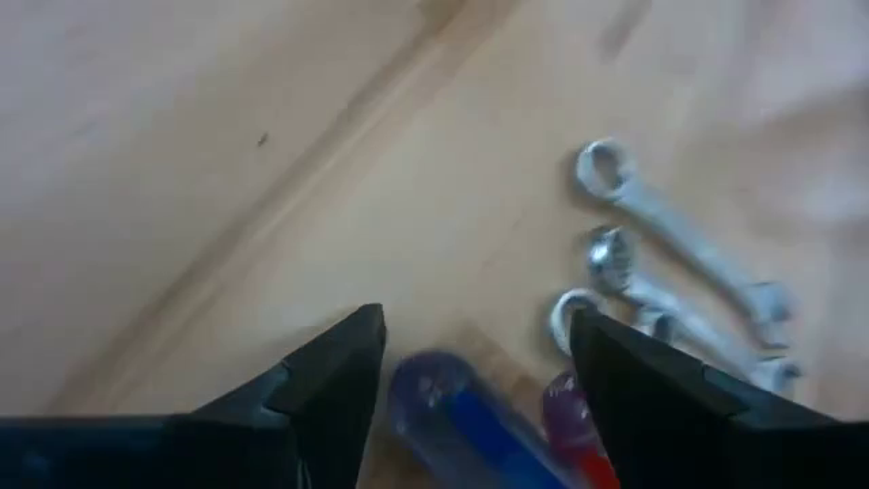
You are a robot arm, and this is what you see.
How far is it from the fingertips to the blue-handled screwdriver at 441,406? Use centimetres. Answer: 2.2
